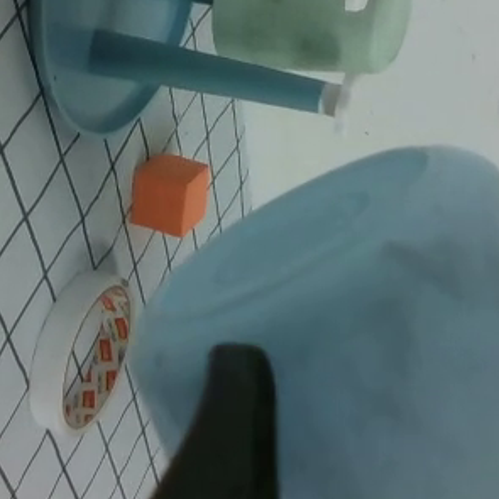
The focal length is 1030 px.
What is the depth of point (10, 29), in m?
0.456
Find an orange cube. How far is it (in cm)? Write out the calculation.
Pixel: (171, 195)
Endpoints: (162, 232), (177, 156)
Span in pixels = √((177 - 162)² + (232 - 156)²) = 77 px
True span ≈ 4.9 cm
Distance = focal length × true span / span in pixels = 1030 × 4.9 / 77 = 65.5 cm
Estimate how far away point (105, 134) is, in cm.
55.6
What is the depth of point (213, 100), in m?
0.745
